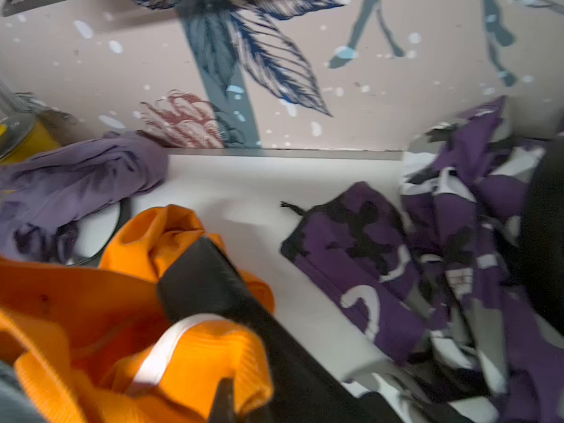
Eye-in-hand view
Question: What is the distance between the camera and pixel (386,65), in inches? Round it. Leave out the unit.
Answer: 19

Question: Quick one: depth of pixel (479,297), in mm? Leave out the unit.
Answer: 315

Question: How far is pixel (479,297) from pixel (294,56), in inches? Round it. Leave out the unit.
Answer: 15

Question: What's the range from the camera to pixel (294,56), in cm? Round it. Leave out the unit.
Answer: 49

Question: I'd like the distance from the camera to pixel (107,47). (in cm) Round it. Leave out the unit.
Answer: 55

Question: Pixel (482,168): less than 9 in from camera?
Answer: Nope

